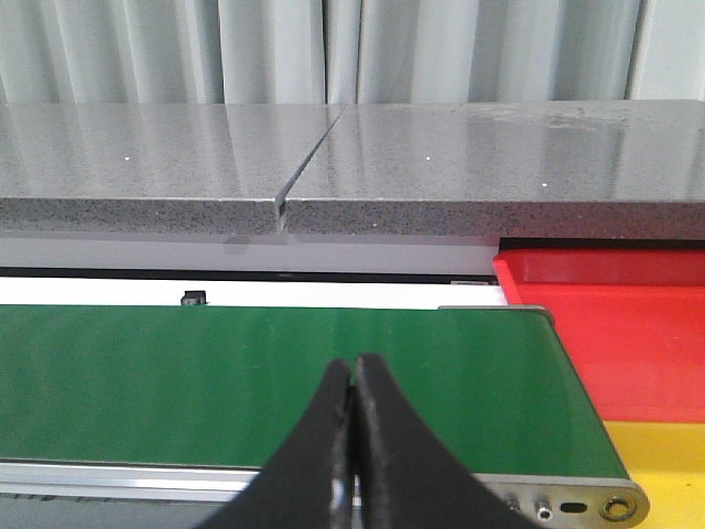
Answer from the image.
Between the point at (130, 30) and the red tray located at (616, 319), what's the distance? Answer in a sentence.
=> They're about 1075mm apart.
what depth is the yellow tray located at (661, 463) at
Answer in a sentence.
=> I'd say 331mm.
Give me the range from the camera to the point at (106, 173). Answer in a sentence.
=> It's roughly 642mm from the lens.
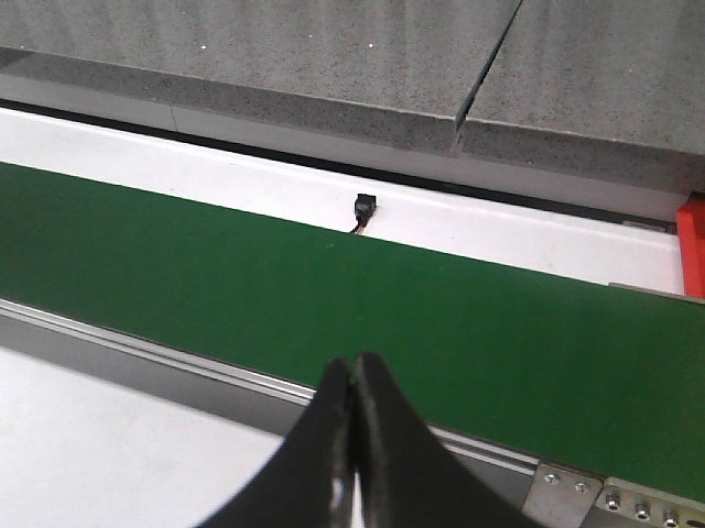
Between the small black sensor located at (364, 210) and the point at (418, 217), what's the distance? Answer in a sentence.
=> They're about 57mm apart.
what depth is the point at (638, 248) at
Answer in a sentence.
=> I'd say 519mm.
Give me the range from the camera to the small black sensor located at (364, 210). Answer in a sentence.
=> It's roughly 559mm from the lens.
